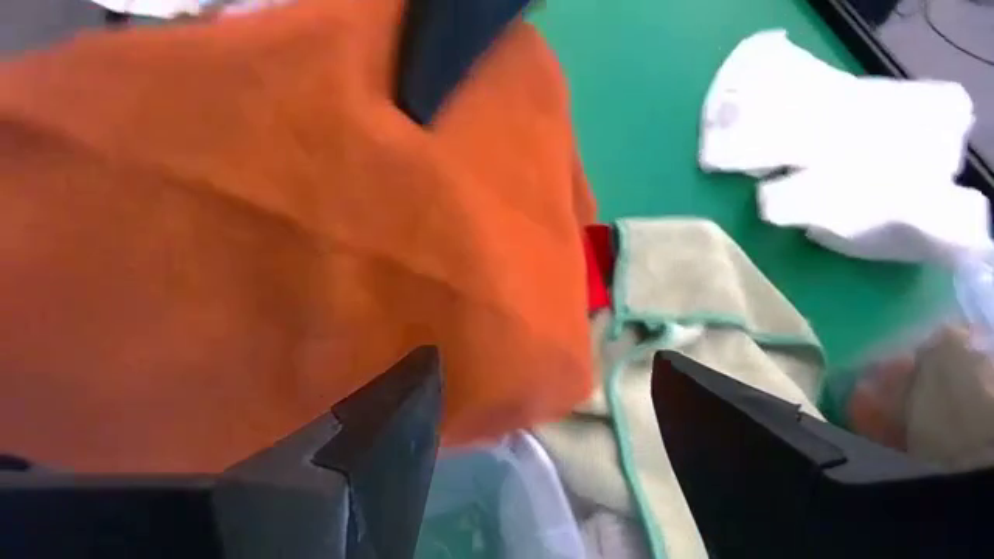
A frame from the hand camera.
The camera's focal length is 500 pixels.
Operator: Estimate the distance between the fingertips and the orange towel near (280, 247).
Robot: ~6.6 centimeters
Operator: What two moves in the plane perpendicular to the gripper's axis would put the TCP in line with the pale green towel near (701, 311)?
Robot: 11.6 centimeters right / 7.4 centimeters down
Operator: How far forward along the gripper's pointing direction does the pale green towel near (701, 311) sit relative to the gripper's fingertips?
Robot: ~19.7 centimeters
